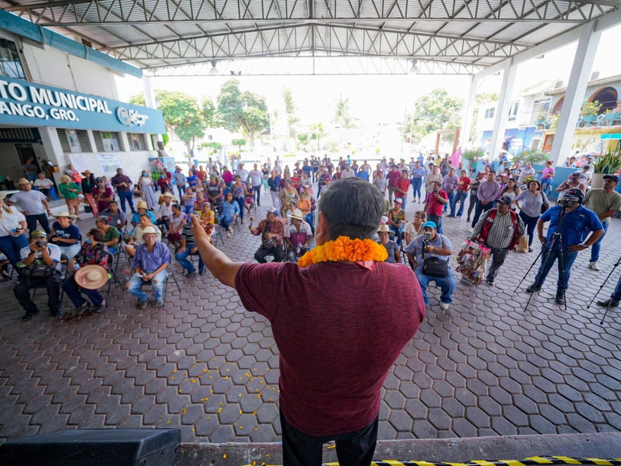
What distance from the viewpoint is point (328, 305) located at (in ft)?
3.70

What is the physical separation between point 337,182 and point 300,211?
4.88 metres

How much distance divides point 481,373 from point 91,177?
43.6 feet

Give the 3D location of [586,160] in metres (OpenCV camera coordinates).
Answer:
(13.15, -3.46, 12.64)

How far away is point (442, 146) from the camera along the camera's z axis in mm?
31853

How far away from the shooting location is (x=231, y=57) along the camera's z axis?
60.9 feet

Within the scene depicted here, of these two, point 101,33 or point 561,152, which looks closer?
point 561,152

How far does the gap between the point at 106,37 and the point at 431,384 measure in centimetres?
2097

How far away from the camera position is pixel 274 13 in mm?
14287

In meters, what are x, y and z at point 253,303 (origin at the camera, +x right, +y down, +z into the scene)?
(-0.26, 0.32, 1.30)

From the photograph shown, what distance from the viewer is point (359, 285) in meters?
1.14

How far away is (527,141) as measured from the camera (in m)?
29.4

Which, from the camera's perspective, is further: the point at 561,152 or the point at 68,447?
the point at 561,152

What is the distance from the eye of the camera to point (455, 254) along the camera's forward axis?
7.07 m

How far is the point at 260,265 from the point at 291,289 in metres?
0.21

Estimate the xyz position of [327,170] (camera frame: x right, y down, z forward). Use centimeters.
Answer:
(93, -328, 1460)

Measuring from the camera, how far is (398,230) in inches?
263

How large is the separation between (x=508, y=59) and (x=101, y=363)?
75.5ft

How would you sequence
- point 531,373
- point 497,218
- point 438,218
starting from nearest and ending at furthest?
1. point 531,373
2. point 497,218
3. point 438,218

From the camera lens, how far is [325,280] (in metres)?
1.14

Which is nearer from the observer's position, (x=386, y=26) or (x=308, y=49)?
(x=386, y=26)

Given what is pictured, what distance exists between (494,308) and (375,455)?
3.67m

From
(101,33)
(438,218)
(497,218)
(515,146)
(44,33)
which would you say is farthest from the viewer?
(515,146)
